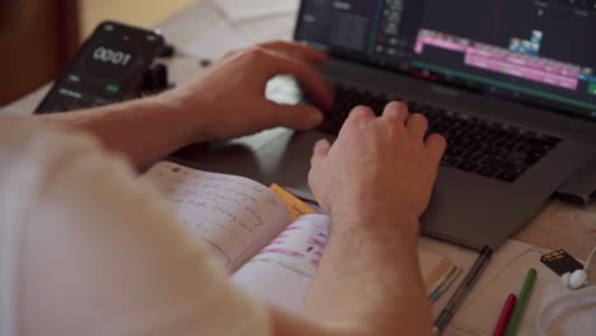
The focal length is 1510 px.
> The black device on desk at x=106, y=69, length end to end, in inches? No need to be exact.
Roughly 6 in at its longest.
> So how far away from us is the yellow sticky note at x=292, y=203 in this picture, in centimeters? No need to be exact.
127 cm.
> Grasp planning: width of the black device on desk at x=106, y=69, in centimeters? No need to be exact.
About 7 cm across.
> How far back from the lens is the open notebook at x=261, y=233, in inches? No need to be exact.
48 in from the camera.
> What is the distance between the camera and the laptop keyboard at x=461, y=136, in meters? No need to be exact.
Approximately 1.41 m.
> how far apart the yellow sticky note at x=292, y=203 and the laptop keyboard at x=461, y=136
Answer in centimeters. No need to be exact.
roughly 22 cm
